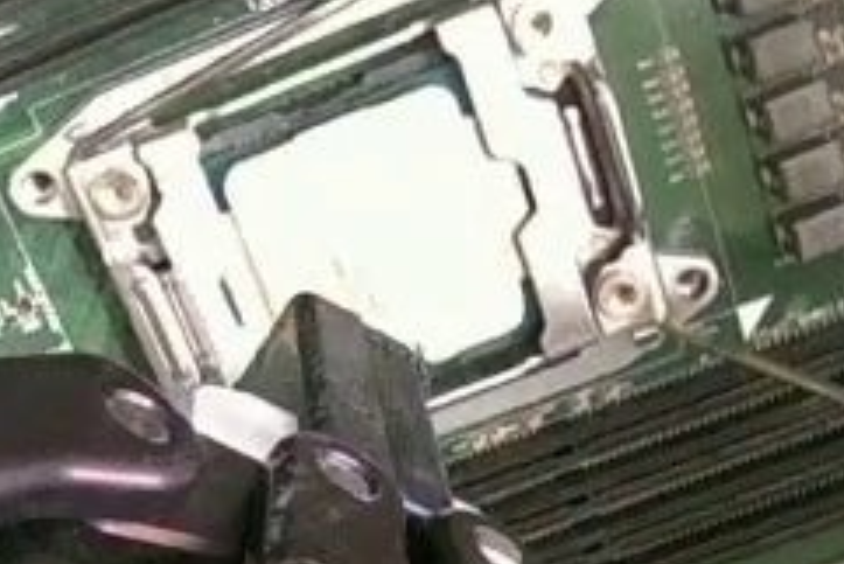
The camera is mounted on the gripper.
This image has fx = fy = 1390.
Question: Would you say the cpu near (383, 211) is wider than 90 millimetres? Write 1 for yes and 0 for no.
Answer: 0

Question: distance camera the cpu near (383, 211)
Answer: 22 centimetres

